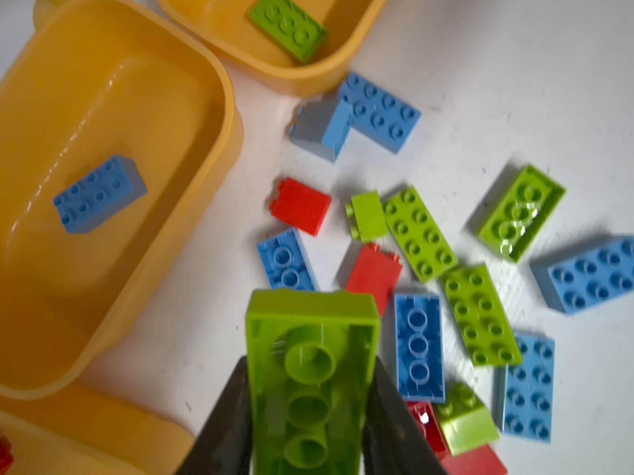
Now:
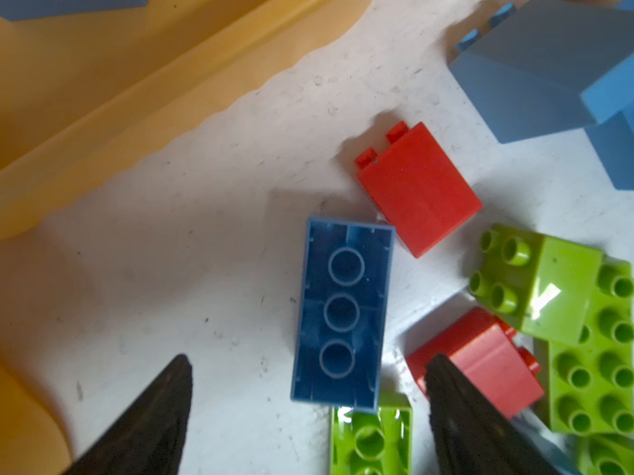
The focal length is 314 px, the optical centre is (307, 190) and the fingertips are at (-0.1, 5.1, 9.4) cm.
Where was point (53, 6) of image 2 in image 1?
[107, 215]
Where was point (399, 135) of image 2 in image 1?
[282, 187]
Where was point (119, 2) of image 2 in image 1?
[135, 197]
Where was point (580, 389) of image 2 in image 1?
[420, 254]
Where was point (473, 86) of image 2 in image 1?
[307, 146]
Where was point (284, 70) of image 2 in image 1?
[220, 188]
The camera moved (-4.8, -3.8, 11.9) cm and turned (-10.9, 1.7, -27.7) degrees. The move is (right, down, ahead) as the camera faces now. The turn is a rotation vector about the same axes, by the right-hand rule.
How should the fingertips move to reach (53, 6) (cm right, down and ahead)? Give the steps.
Match in image 1: (107, 215)
Lens distortion: small
Without the rotation = (107, 215) rotated by (10.9, -1.7, 27.7) degrees = (114, 54)
Shift in x = 114 - 53 = 61 px
Pixels from centre = 114 - 307 = -193 px
Depth = (focal length * move right - pixels from centre * move ahead) / shift = (314 * (-4.8) - (-193) * 11.9) / 61 = (-1507.2 - (-2296.7)) / 61 = 789.5 / 61 = 12.9 cm
Right of the camera ≈ -10.5 cm
Down from the camera ≈ -7.1 cm
Offset = (right, down, depth) - fingertips = (-10.5, -7.1, 12.9) - (-0.1, 5.1, 9.4) = (-10.4, -12.2, 3.5) cm
If I closed now, would that point be between the fingertips? no
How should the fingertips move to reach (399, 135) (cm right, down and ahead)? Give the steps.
Match in image 1: (282, 187)
Lens distortion: small
Without the rotation = (282, 187) rotated by (10.9, -1.7, 27.7) degrees = (291, 115)
Shift in x = 291 - 399 = -108 px
Pixels from centre = 291 - 307 = -16 px
Depth = (focal length * move right - pixels from centre * move ahead) / shift = (314 * (-4.8) - (-16) * 11.9) / (-108) = (-1507.2 - (-190.4)) / (-108) = -1316.8 / (-108) = 12.2 cm
Right of the camera = (x - centre x) * depth / focal length = (399 - 307) * 12.2 / 314 = 3.6 cm
Down from the camera = (y - centre y) * depth / focal length = (135 - 190) * 12.2 / 314 = -2.1 cm
Offset = (right, down, depth) - fingertips = (3.6, -2.1, 12.2) - (-0.1, 5.1, 9.4) = (3.7, -7.2, 2.8) cm
If I closed now, would that point be between the fingertips? no
